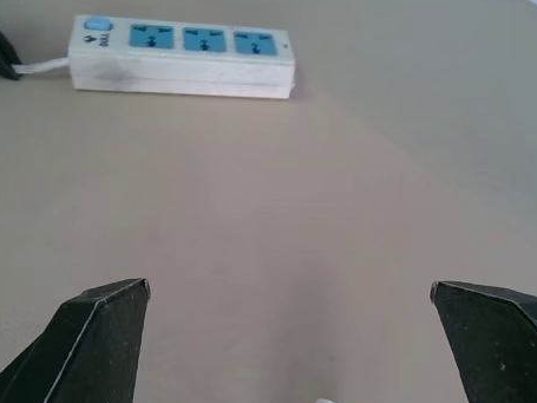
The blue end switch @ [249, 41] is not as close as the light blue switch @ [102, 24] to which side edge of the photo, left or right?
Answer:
left
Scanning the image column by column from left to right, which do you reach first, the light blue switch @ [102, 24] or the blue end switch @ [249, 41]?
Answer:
the light blue switch
